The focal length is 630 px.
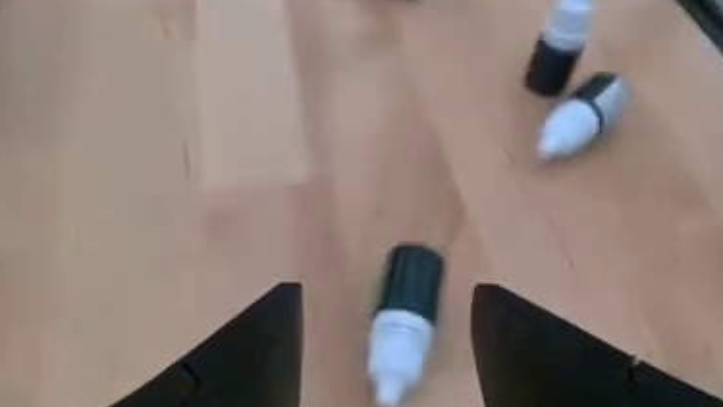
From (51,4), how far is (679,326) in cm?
29.3

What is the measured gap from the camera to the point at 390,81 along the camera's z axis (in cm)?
26.9

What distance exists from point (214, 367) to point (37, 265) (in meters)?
0.15

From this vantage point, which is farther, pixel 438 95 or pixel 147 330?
pixel 438 95

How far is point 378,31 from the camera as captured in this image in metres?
0.29

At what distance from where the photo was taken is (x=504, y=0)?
1.033 feet

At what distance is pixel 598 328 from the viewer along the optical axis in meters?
0.20

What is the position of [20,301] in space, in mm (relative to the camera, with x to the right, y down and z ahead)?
(-106, 31, 189)

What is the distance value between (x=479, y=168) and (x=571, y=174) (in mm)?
36

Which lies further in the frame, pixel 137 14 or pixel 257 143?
pixel 137 14

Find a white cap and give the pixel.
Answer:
(400,319)

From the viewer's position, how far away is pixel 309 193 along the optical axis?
8.88 inches

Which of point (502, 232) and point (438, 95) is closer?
point (502, 232)

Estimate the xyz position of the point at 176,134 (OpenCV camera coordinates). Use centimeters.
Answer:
(-7.2, -2.7, 24.0)

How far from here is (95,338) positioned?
0.600 feet

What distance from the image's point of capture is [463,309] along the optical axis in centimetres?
20.0

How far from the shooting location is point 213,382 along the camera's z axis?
0.226ft

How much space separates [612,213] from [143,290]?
0.17 metres
